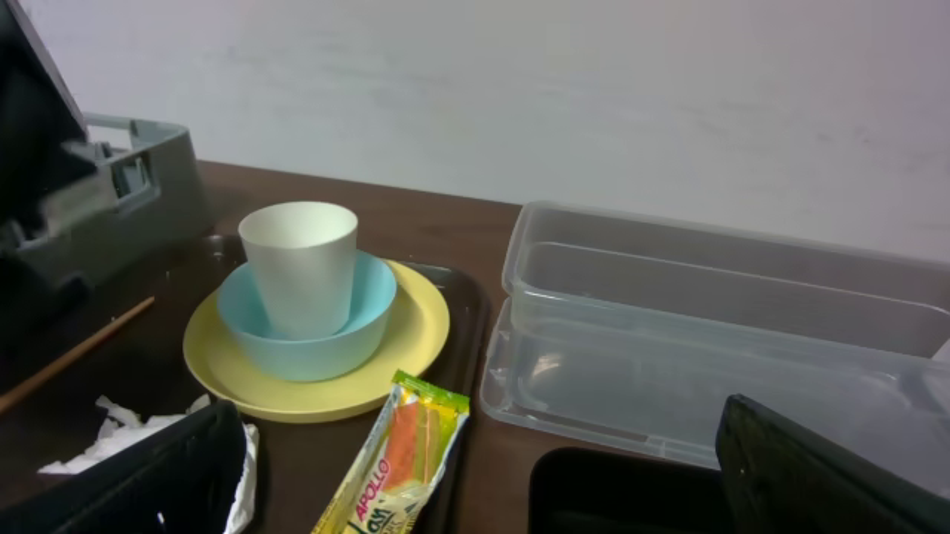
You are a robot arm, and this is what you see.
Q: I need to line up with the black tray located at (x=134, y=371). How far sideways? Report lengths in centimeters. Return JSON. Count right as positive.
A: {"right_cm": -22.5}
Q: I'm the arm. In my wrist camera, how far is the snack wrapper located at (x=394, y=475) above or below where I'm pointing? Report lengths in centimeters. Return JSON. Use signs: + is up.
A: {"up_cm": -13.3}
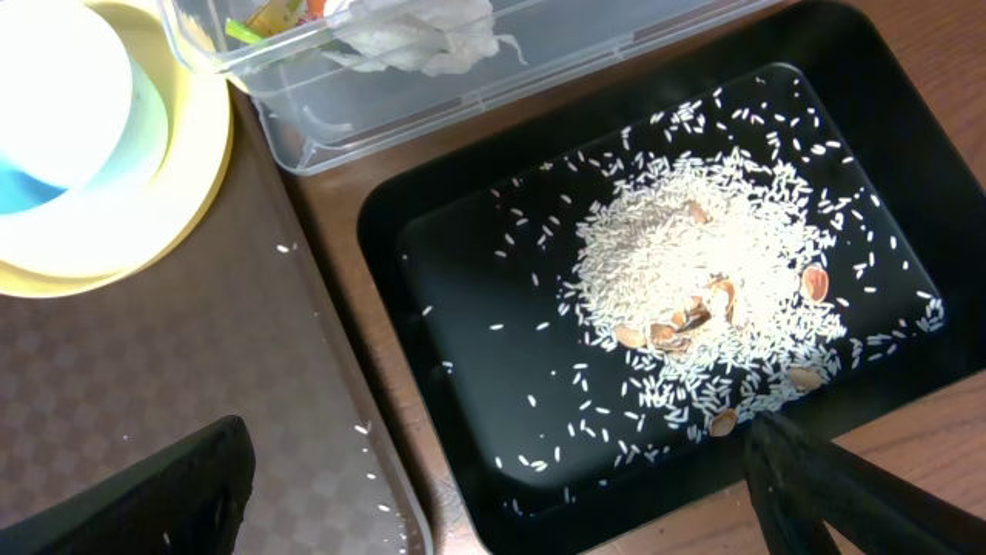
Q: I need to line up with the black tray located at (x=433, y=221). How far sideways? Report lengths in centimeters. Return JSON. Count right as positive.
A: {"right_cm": -3.1}
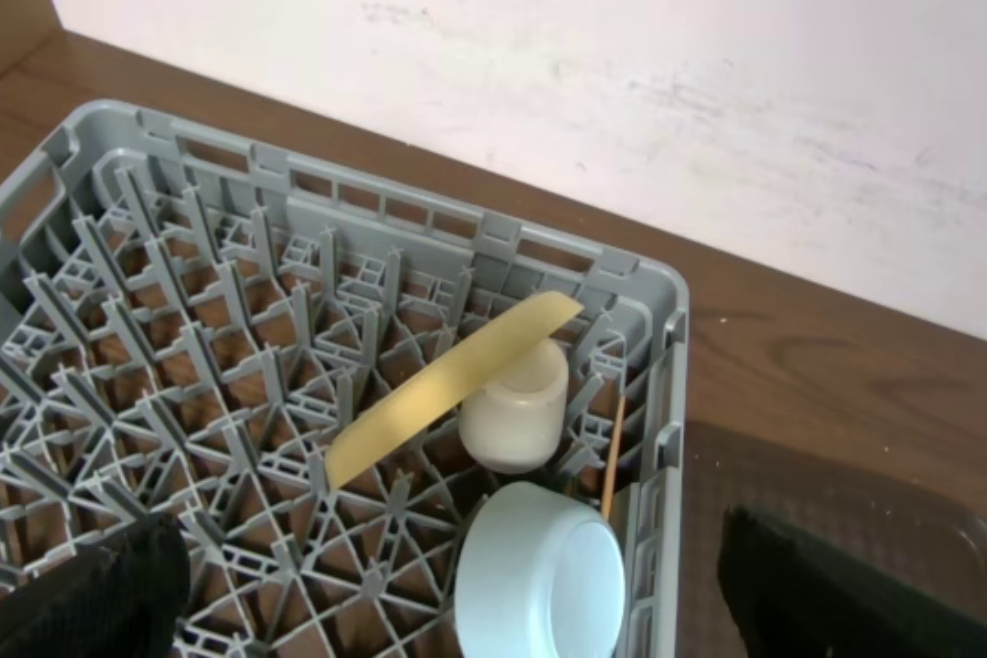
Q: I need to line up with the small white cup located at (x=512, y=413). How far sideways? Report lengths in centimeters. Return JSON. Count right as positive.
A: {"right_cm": 4.0}
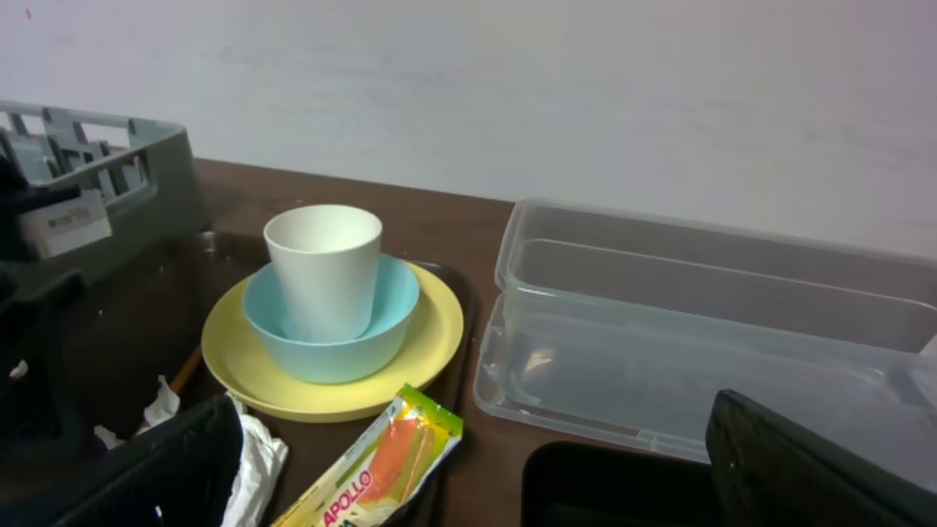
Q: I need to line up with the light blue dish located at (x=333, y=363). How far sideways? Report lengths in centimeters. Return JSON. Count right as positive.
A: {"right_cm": -8.4}
